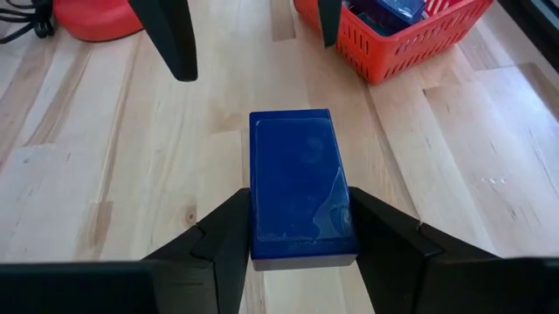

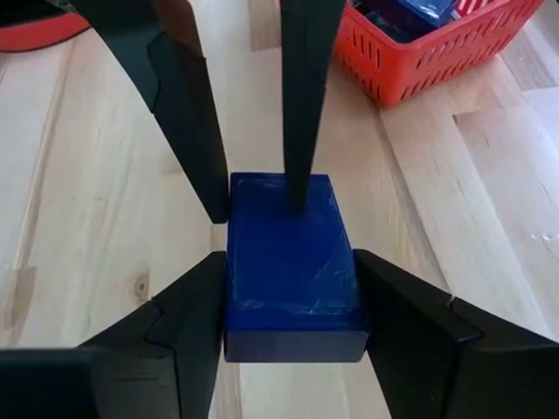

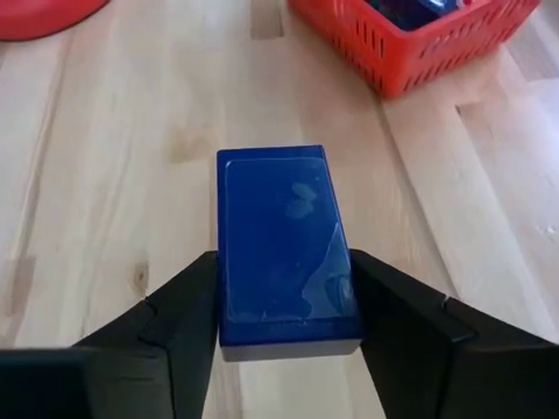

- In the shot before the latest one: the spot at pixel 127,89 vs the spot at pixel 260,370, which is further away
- The spot at pixel 127,89.
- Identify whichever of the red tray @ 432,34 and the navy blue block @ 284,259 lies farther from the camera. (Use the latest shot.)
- The red tray.
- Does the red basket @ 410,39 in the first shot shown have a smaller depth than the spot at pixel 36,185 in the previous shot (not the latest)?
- Yes.
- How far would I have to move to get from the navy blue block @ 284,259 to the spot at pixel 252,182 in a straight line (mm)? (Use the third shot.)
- Approximately 26 mm.
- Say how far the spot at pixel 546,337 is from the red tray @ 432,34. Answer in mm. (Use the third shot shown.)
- Approximately 141 mm.
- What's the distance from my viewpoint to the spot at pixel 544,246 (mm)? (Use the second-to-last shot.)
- Approximately 180 mm.
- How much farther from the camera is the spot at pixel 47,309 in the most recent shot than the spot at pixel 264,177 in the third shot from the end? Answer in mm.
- 81 mm.
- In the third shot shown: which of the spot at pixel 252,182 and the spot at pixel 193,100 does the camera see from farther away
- The spot at pixel 193,100.
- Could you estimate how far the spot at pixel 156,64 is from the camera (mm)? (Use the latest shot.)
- Approximately 263 mm.
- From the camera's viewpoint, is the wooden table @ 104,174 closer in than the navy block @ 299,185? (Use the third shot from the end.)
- No.
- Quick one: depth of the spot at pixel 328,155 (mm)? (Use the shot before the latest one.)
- Approximately 217 mm.
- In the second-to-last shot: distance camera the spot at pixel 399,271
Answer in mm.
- Approximately 90 mm.
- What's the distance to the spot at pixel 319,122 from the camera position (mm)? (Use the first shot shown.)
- Approximately 116 mm.
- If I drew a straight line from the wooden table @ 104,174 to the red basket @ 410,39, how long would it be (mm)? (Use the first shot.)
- Approximately 245 mm.
